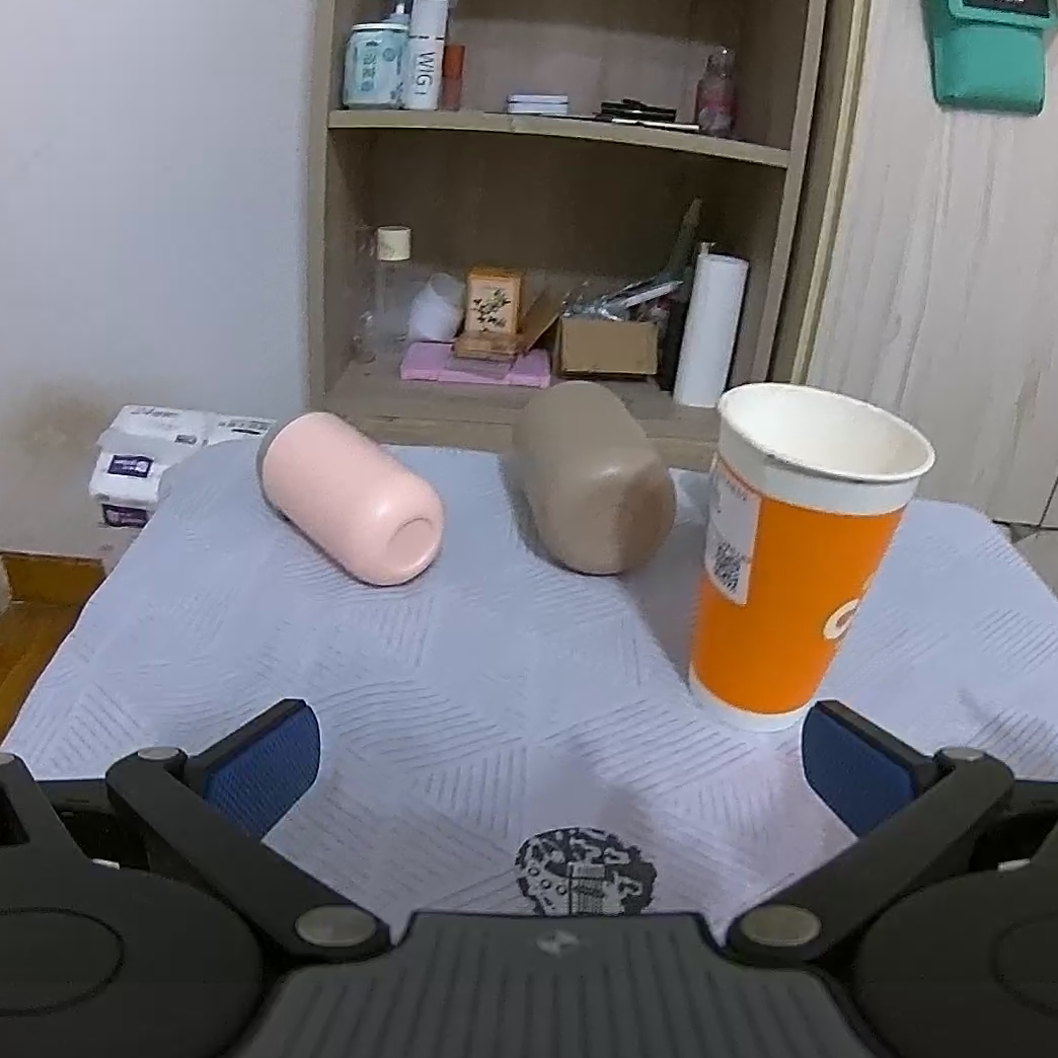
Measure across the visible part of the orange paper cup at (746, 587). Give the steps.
Actual span ≈ 14.6 cm
Opposite edges: (693, 693), (844, 397)
Span in the image = √((844 - 693)² + (693 - 397)²) = 332 px
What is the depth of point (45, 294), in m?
1.020
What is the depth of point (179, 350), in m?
1.095
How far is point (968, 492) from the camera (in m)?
0.796
